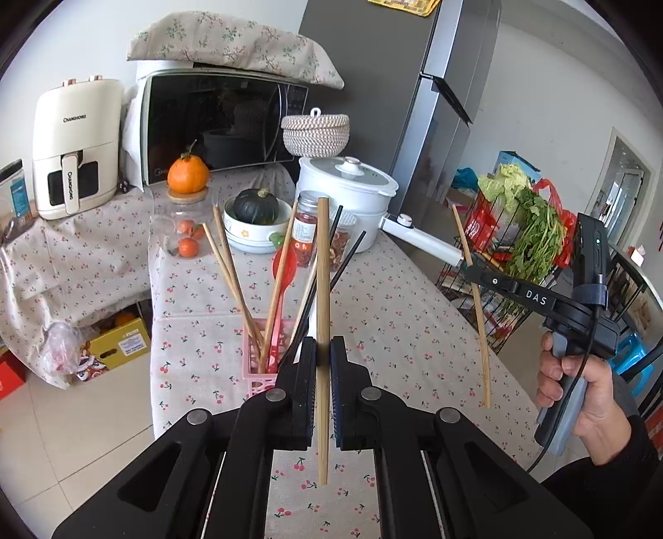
Q1. quick q: the point at (231, 167) under 10 inches from the cam? Return a boolean.
A1. false

Q2. closest to cam between the point at (344, 313) and the point at (384, 65)?
A2. the point at (344, 313)

Q3. What's the depth to the point at (158, 353)?
A3. around 11.9 inches

Q4. Is the point at (496, 299) located more distant from the camera compared to the point at (300, 218)? Return a boolean.
A4. true

